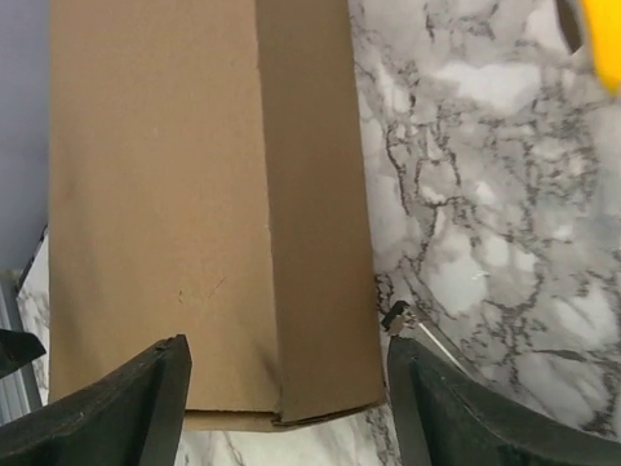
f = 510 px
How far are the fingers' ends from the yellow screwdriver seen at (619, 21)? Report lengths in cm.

approximately 13 centimeters

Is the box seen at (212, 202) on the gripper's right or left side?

left

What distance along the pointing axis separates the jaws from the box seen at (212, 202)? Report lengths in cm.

approximately 6 centimeters

